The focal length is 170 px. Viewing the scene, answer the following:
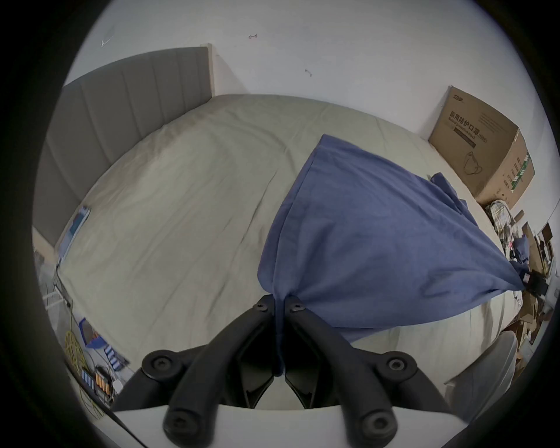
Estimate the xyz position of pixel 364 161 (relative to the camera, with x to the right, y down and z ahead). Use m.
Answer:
(0.198, -0.149, 0.339)

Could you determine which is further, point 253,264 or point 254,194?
point 254,194

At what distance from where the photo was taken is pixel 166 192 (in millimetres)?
255

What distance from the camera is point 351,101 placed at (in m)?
0.756

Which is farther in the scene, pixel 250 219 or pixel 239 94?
pixel 239 94

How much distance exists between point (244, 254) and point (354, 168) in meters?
0.275

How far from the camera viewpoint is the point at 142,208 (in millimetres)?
230

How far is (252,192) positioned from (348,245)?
0.169 metres

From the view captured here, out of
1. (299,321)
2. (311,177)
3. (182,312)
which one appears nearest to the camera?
(299,321)

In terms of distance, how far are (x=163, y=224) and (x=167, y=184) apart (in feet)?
0.335

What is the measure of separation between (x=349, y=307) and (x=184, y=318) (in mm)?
180

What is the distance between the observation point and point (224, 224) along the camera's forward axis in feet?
0.734

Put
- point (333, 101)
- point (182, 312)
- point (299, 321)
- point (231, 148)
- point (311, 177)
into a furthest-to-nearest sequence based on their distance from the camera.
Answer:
point (333, 101)
point (231, 148)
point (311, 177)
point (182, 312)
point (299, 321)

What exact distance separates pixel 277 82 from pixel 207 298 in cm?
109.8

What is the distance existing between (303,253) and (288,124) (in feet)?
1.462

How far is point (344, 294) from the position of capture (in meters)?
0.155

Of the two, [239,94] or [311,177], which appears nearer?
[311,177]

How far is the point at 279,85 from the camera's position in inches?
29.79

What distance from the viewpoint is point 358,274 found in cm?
16.9

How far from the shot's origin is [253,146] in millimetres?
356

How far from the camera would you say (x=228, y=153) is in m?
0.333

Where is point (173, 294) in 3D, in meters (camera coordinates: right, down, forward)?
(-0.127, 0.082, 0.159)

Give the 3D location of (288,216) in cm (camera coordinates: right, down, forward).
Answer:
(1.0, -1.1, 21.7)
